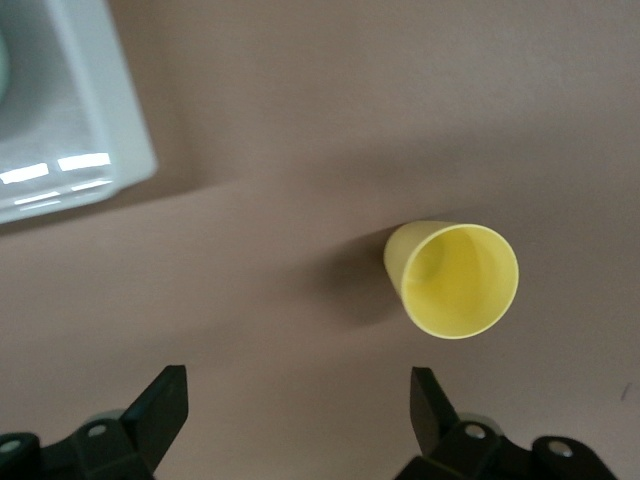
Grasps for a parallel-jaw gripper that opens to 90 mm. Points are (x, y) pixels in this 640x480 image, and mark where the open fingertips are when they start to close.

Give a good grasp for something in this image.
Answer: [[392, 307], [456, 209]]

